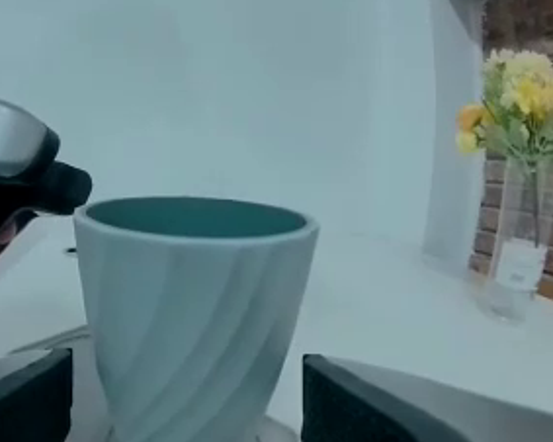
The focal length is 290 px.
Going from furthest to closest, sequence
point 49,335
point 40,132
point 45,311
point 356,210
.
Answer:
1. point 356,210
2. point 45,311
3. point 49,335
4. point 40,132

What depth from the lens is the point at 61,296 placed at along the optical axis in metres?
0.267

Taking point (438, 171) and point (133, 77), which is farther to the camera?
point (438, 171)

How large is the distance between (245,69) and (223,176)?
23.6cm

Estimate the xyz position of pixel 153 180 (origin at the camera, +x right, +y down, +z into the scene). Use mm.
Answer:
(-239, -79, 540)

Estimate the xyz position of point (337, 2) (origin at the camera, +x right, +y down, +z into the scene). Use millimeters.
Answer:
(182, -534, 655)

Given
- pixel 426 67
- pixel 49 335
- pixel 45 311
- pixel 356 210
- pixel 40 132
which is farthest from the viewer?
pixel 356 210

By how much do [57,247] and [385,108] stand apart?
0.818m

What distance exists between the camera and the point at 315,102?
2.218 feet

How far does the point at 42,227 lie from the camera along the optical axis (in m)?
0.454

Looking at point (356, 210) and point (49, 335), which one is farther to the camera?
point (356, 210)

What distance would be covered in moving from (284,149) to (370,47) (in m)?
0.380

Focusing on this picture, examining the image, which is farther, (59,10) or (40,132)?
(59,10)

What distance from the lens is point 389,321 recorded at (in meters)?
0.345

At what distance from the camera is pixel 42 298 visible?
25.1cm

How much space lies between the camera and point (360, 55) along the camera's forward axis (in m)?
0.713

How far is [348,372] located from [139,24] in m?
0.636

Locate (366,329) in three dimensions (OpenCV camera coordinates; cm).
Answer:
(9.9, 11.5, 31.9)

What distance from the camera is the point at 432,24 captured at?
613mm

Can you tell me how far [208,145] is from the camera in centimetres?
57.8

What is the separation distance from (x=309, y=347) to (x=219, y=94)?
49.9cm

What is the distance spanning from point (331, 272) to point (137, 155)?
41.1cm

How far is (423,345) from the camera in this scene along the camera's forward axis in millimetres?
299
